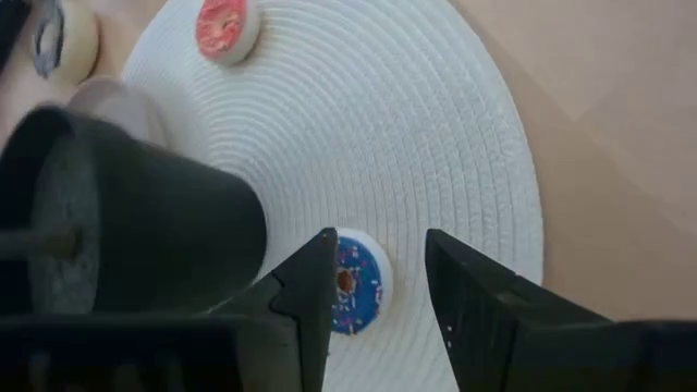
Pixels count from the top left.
To line the tool tip up with the blue donut at 351,286, do you move up or down in the image? down
How far forward along the approach axis does the blue donut at 351,286 sit relative to the gripper's fingertips, in mm? 39
fingertips to the plant pot at 129,218 under 70 millimeters? Answer yes or no. No
How far to the left or right of where the gripper is pointing is the blue donut at 351,286, in mm? Use signs: + is right. -9
